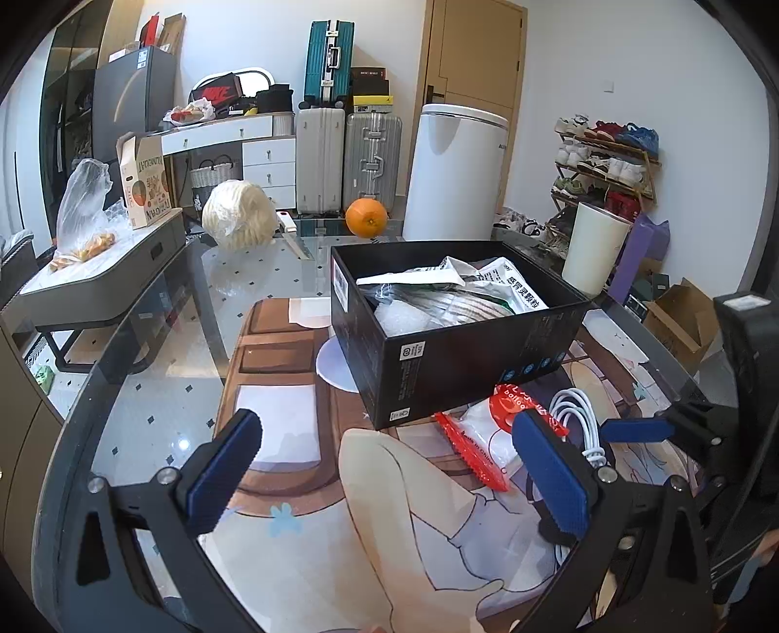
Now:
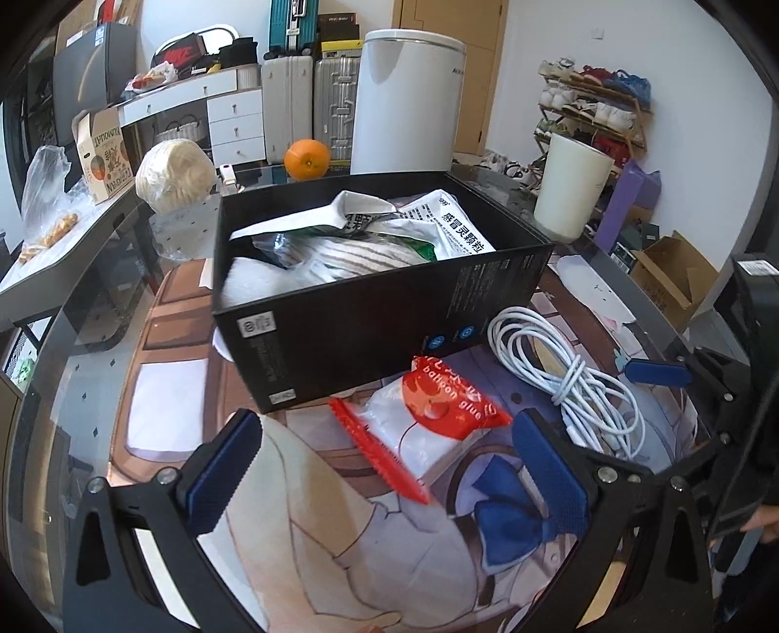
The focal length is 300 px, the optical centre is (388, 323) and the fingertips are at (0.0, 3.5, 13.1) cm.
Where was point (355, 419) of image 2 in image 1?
[461, 429]
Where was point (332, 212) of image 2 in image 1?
[454, 272]
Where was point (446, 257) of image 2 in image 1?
[522, 311]
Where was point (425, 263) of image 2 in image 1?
[517, 315]
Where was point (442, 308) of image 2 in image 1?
[519, 348]
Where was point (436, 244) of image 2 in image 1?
[510, 301]
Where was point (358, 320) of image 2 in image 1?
[470, 353]
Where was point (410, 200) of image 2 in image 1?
[482, 265]
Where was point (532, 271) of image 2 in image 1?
[575, 323]
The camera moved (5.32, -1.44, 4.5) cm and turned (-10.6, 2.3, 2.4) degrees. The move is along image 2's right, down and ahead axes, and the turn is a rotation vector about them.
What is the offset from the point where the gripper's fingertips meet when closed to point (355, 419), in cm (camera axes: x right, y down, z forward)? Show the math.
In image 1: (461, 429)
Lens distortion: too large to triangulate
Depth by eye ≈ 12.9 cm
Right of the camera ≈ -1.5 cm
Down from the camera ≈ 4.3 cm
Offset = (right, down, depth) − fingertips = (-1.5, 4.3, 12.9) − (0.0, 3.5, 13.1) = (-1.5, 0.8, -0.2) cm
Between the fingers? yes
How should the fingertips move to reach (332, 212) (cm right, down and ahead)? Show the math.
In image 1: (454, 272)
Lens distortion: small
With the camera's turn undone = (454, 272) rotated by (10.6, -2.3, -2.4) degrees = (441, 210)
Disparity in x = 441 − 332 = 109 px
Pixels from centre = 441 − 388 = 53 px
Depth = (focal length × move right − pixels from centre × move ahead) ÷ disparity = (300 × 5.32 − 53 × 4.5) ÷ 109 = (1596 − 238.5) ÷ 109 = 1357.5 ÷ 109 = 12.5 cm
Right of the camera ≈ -2.5 cm
Down from the camera ≈ -5.0 cm
Offset = (right, down, depth) − fingertips = (-2.5, -5.0, 12.5) − (0.0, 3.5, 13.1) = (-2.5, -8.5, -0.6) cm
Between the fingers? no
